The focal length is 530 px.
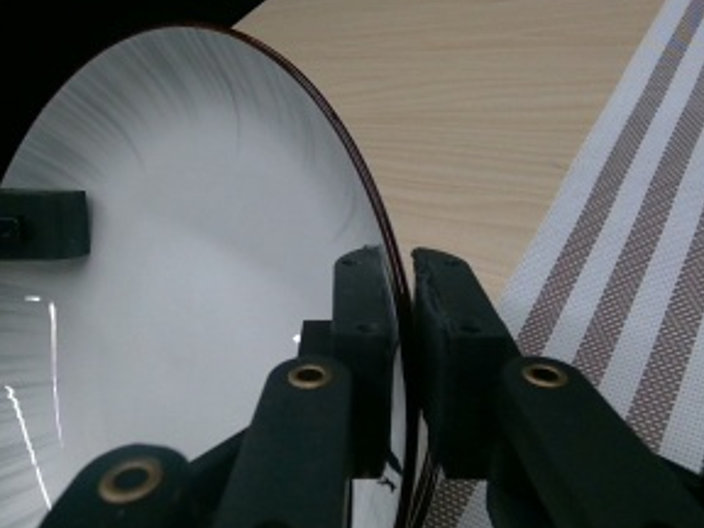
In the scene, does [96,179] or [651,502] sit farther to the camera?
[96,179]

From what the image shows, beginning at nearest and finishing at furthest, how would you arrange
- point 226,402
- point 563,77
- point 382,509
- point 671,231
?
point 382,509 < point 226,402 < point 671,231 < point 563,77

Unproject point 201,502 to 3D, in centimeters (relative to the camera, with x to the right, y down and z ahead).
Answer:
(-1.7, 2.7, 6.1)

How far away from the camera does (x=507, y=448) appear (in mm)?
70

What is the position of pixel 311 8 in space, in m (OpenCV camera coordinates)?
(-0.043, -0.274, 0.563)

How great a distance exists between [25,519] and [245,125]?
0.148 m

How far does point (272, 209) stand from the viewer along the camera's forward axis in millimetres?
153

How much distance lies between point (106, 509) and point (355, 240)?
0.081m

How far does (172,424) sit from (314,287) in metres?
0.075

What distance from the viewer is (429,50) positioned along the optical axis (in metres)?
0.401

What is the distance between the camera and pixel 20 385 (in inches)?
7.60

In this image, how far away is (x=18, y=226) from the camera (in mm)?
174

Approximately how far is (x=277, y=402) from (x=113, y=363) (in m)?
0.147

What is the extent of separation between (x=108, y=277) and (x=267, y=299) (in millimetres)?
74

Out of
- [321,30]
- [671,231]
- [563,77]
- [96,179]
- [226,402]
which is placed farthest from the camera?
[321,30]

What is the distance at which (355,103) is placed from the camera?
1.259 ft

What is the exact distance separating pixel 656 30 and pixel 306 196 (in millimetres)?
290

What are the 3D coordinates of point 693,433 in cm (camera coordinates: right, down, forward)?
(10.6, 5.3, 16.5)

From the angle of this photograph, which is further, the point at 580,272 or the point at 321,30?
the point at 321,30

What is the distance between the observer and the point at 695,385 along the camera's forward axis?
0.174 meters

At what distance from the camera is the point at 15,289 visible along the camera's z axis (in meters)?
0.196

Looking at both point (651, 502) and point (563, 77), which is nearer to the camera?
point (651, 502)

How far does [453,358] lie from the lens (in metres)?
0.074
